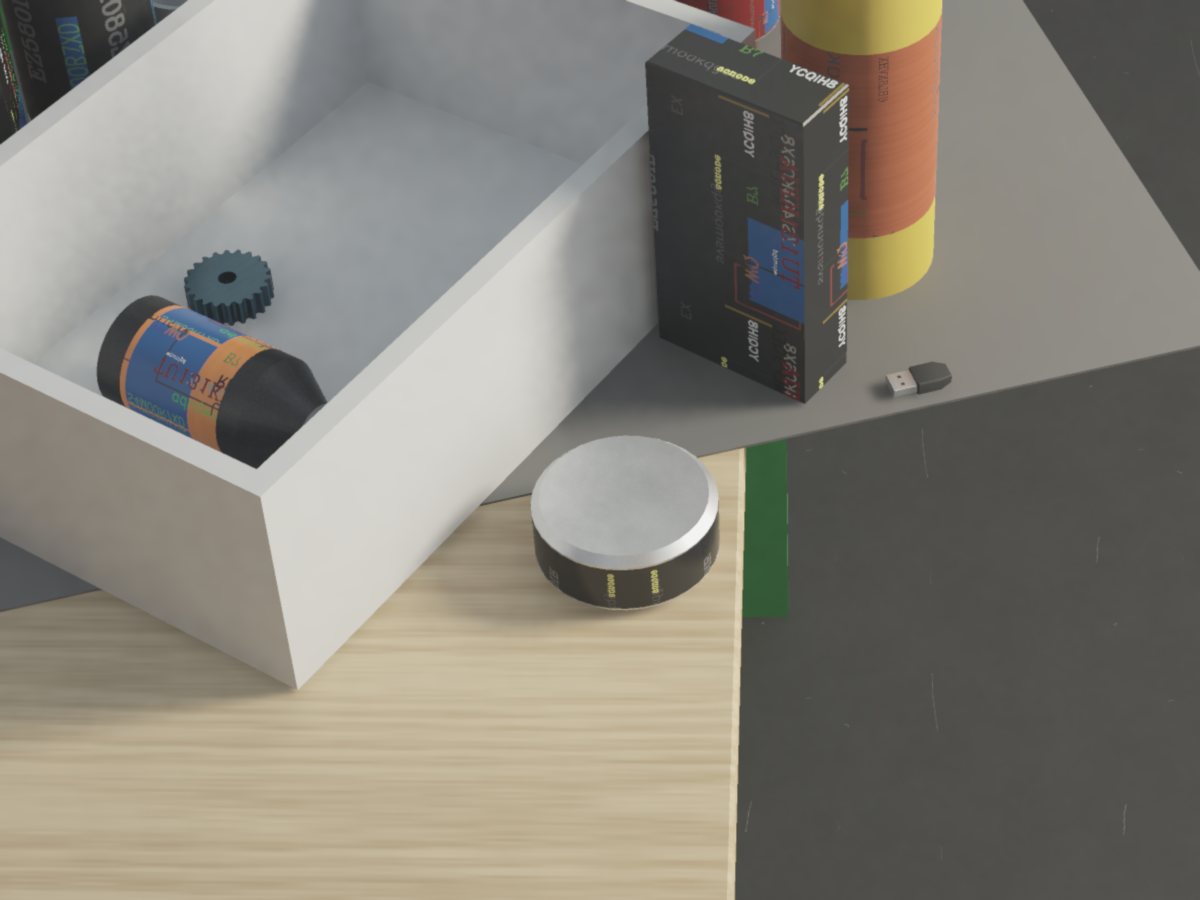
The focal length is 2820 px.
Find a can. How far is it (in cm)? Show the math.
Pixel: (625, 522)
Edges: (532, 523), (719, 523)
Apparent span = 719 − 532 = 187 px
True span ≈ 8.4 cm
Depth = focal length × true span ÷ apparent span = 2820 × 8.4 ÷ 187 = 126.7 cm
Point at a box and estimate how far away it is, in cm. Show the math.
Pixel: (750, 210)
Edges: (653, 213), (847, 213)
Apparent span = 847 − 653 = 194 px
True span ≈ 9.5 cm
Depth = focal length × true span ÷ apparent span = 2820 × 9.5 ÷ 194 = 138.1 cm
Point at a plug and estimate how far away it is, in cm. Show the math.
Pixel: (919, 379)
Edges: (888, 386), (949, 372)
Apparent span = √((949 − 888)² + (386 − 372)²) = 63 px
True span ≈ 3.1 cm
Depth = focal length × true span ÷ apparent span = 2820 × 3.1 ÷ 63 = 138.8 cm
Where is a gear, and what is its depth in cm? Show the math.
Pixel: (229, 287)
Edges: (186, 295), (271, 280)
Apparent span = √((271 − 186)² + (295 − 280)²) = 86 px
True span ≈ 4.3 cm
Depth = focal length × true span ÷ apparent span = 2820 × 4.3 ÷ 86 = 141.0 cm
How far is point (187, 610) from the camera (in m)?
1.26
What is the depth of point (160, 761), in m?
1.22
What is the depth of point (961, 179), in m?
1.48
